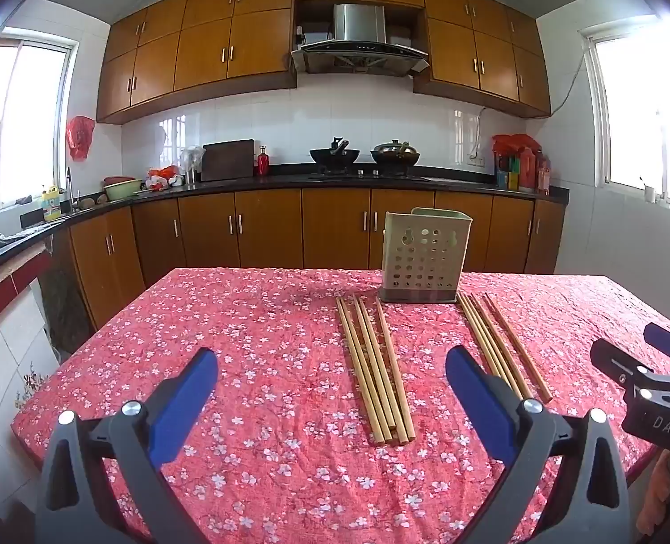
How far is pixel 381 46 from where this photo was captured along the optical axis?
118.7cm

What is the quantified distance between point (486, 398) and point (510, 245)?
1855 mm

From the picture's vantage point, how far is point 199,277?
0.496 m

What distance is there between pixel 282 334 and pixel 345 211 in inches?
46.62

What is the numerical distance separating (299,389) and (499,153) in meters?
2.247

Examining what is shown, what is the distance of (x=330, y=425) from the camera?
20.7cm

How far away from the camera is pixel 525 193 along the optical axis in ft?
4.663

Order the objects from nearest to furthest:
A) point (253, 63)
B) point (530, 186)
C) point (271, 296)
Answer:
point (271, 296), point (253, 63), point (530, 186)

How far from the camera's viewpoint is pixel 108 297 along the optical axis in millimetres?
1151

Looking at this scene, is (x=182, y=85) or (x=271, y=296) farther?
(x=182, y=85)

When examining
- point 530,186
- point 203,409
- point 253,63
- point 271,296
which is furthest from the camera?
point 530,186

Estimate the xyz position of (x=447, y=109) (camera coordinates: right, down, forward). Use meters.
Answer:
(0.870, -1.254, 1.718)

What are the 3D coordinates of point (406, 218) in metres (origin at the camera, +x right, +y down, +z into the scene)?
(0.098, -0.074, 0.365)

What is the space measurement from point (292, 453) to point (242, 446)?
4.2 centimetres

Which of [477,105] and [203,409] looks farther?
[477,105]

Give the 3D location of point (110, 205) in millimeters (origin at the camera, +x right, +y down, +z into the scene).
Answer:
(-1293, -391, 1159)

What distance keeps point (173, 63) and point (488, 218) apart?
2.315 m

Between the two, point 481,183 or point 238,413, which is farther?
point 481,183

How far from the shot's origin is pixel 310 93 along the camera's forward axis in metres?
1.664

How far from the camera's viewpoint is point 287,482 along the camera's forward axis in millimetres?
153

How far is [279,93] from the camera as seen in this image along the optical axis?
165.5 centimetres

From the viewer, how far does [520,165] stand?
158.2 cm

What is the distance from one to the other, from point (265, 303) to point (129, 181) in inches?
77.19
